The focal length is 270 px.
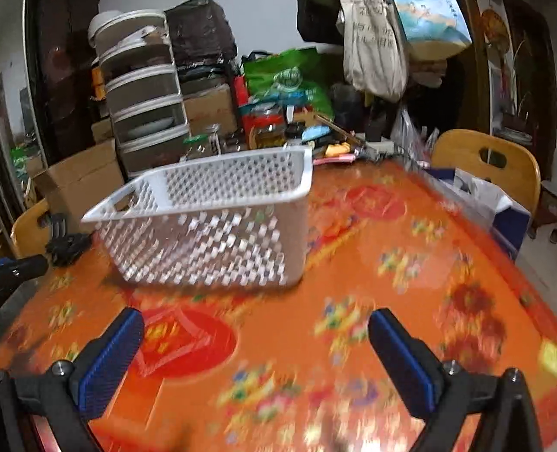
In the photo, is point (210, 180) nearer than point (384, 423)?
No

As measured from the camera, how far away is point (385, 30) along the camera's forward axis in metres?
0.661

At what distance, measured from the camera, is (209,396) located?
0.648ft

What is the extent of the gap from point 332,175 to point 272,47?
1.103 metres

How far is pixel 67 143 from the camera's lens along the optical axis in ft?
2.979

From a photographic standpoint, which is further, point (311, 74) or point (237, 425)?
point (311, 74)

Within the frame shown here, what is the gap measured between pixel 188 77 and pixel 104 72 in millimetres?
443

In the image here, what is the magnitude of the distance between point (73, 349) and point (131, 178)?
630 mm

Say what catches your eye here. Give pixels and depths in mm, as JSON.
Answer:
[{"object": "basket", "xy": [211, 220], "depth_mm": 259}]

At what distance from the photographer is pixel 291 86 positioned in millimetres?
1098

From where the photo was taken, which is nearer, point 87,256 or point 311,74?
point 87,256

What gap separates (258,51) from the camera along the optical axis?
1.271 metres

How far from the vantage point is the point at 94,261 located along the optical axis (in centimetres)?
43.1

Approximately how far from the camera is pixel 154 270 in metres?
0.318

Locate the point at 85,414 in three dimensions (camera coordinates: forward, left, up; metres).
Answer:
(0.049, 0.057, -0.058)

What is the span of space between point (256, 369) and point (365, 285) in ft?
0.523

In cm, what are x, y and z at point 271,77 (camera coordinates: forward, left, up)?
(111.5, 2.0, 70.4)

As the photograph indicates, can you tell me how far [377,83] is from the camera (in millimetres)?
797
